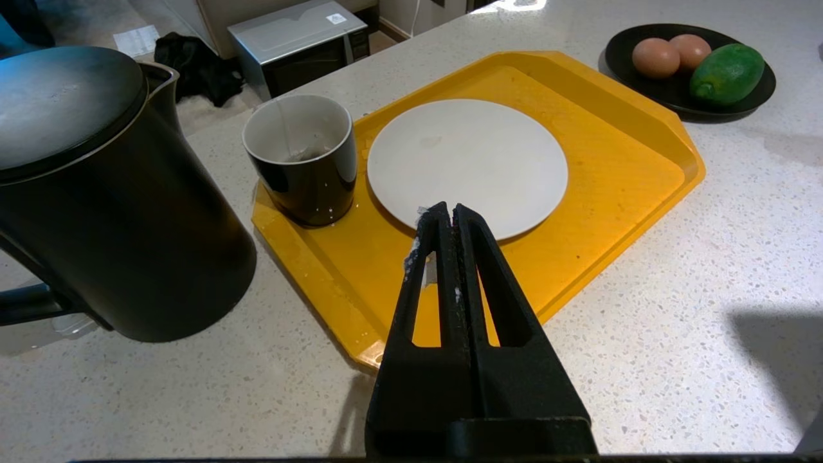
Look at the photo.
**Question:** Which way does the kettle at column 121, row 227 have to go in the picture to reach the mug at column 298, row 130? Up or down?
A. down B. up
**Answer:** B. up

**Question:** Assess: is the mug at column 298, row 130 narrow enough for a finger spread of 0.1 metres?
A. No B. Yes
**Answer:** B. Yes

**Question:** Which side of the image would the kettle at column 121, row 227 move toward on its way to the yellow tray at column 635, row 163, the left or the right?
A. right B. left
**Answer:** A. right

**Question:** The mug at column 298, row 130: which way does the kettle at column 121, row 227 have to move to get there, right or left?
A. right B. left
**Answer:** A. right

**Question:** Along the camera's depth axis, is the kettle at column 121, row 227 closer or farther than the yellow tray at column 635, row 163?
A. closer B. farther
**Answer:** A. closer

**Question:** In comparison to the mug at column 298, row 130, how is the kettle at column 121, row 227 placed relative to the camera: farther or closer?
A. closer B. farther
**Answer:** A. closer

